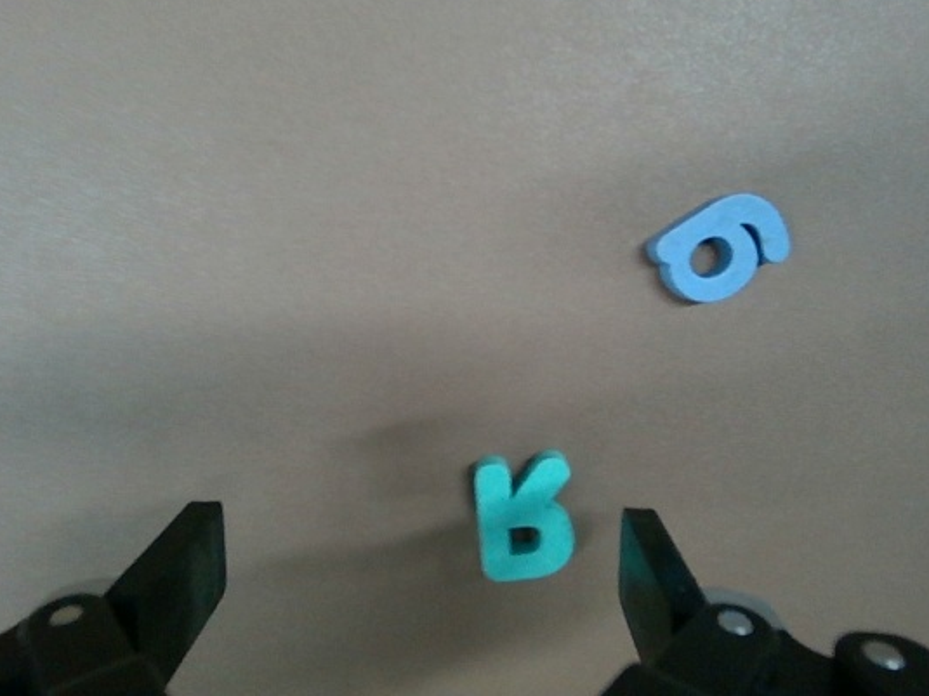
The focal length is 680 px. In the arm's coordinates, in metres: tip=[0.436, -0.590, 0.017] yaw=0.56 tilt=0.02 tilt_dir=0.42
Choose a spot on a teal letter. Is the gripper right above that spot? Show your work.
Teal letter: pixel (523, 516)
Going straight down, the gripper lands at: (426, 501)
Gap right in the picture: about 0.026 m
Gap up in the picture: about -0.001 m
Picture right, in the arm's axes = (cos(yaw), sin(yaw)) = (cos(0.56), sin(0.56)) = (0.847, 0.531)
Picture up, in the arm's axes = (-sin(yaw), cos(yaw)) = (-0.531, 0.847)
Move = gap right * picture right + gap up * picture up = 0.026 * (0.847, 0.531) + (-0.001) * (-0.531, 0.847) = (0.023, 0.013) m
New position = tip + move = (0.436, -0.590) + (0.023, 0.013) = (0.459, -0.577) m
Distance to move = sqrt(0.023^2 + 0.013^2) = 0.026 m
Lined up (within 0.02 m)? 0.026 >= 0.02, so no
